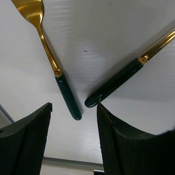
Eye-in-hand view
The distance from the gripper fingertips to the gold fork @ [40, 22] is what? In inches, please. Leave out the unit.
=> 3.3
